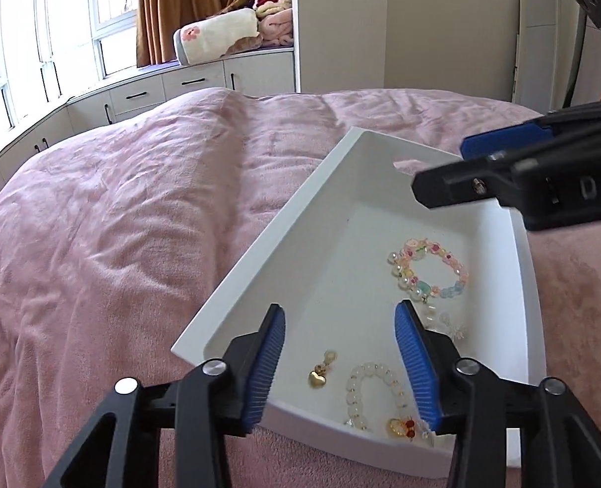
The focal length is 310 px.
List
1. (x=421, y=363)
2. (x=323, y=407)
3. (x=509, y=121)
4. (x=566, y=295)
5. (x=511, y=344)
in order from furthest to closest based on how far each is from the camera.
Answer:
(x=509, y=121) → (x=566, y=295) → (x=323, y=407) → (x=511, y=344) → (x=421, y=363)

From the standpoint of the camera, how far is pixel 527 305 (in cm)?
14.5

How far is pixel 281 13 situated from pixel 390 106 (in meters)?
1.07

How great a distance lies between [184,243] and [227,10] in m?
1.79

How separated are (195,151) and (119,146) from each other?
28.0cm

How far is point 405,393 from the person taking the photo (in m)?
0.20

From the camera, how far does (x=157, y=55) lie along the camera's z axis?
1.57 meters

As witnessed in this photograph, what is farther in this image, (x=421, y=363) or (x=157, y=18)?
(x=157, y=18)

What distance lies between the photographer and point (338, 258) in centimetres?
30.9

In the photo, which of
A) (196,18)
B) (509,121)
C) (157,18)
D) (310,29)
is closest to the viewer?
(509,121)

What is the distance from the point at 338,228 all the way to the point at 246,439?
22.1 centimetres

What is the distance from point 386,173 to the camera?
337 millimetres

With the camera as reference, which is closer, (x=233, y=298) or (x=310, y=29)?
(x=233, y=298)

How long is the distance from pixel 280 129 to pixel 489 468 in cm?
56.2

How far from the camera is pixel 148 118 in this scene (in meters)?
0.60

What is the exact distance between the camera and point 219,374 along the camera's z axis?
0.251ft

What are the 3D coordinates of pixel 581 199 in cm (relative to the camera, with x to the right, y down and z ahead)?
(7.8, -1.2, 5.7)

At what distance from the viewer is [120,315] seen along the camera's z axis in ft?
0.75

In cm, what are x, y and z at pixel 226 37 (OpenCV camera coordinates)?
(-40.5, -102.2, 124.5)

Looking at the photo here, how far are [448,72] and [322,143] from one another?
122.5 centimetres

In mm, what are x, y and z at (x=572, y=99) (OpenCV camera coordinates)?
(1754, -954, 1217)

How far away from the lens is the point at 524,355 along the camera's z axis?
4.86 inches

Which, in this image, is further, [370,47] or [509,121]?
[370,47]
